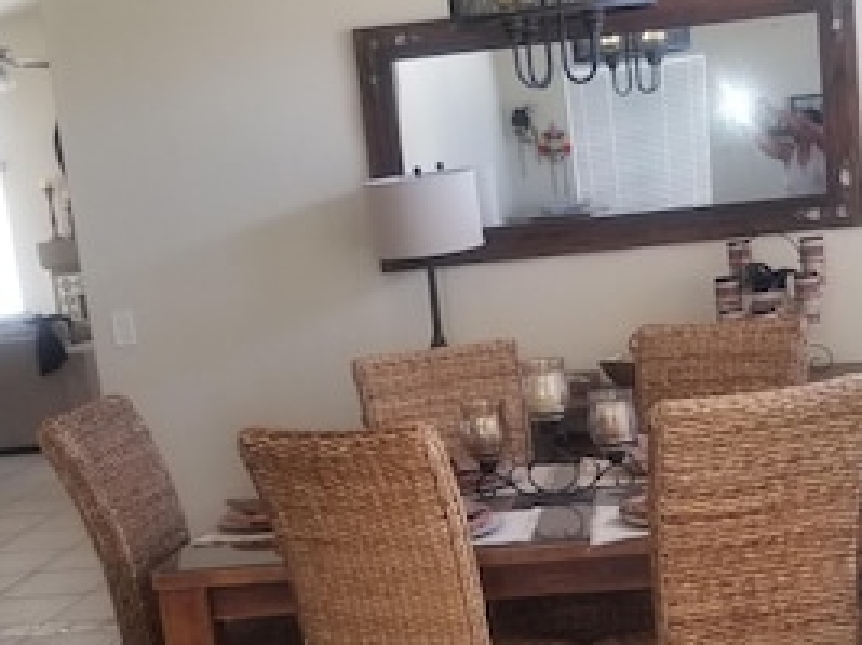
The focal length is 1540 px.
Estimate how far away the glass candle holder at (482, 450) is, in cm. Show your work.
Edge pixels: (478, 399), (489, 489)
Actual size ≈ 19.7 cm
Size in the image = √((489 − 478)² + (489 − 399)²) = 91 px
Distance = focal length × actual size / size in the image = 1540 × 19.7 / 91 = 333.4 cm
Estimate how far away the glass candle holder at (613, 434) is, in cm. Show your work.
Edge pixels: (624, 388), (625, 482)
Actual size ≈ 20.9 cm
Size in the image = √((625 − 624)² + (482 − 388)²) = 94 px
Distance = focal length × actual size / size in the image = 1540 × 20.9 / 94 = 342.4 cm
